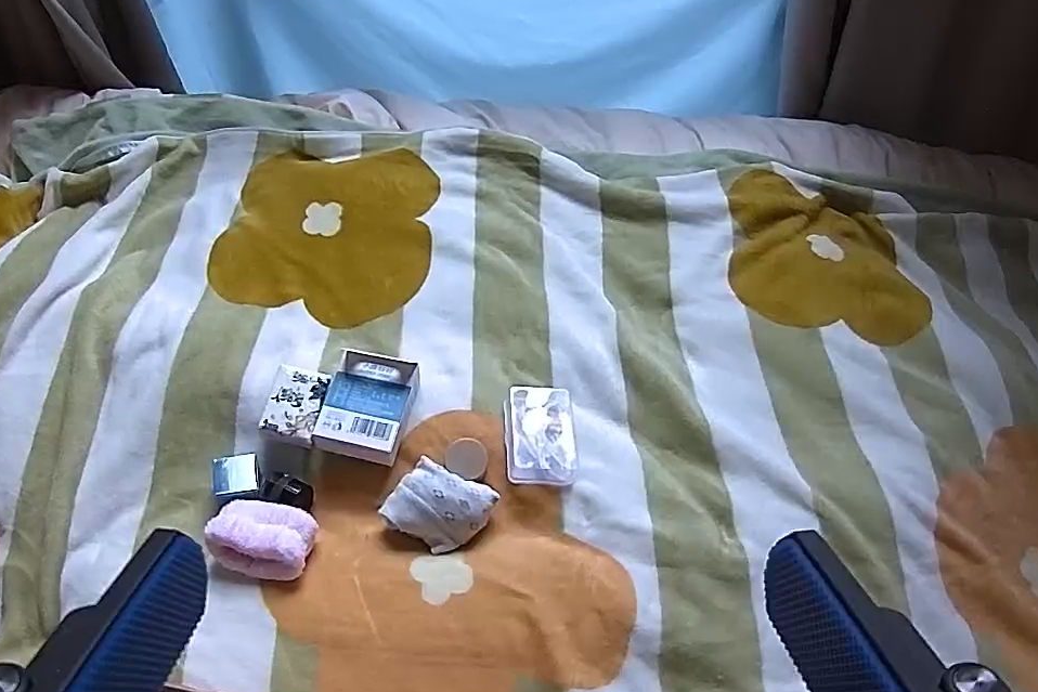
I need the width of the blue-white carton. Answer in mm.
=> About 71 millimetres
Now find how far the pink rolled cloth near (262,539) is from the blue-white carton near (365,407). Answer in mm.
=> About 135 millimetres
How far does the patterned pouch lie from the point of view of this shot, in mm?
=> About 475 millimetres
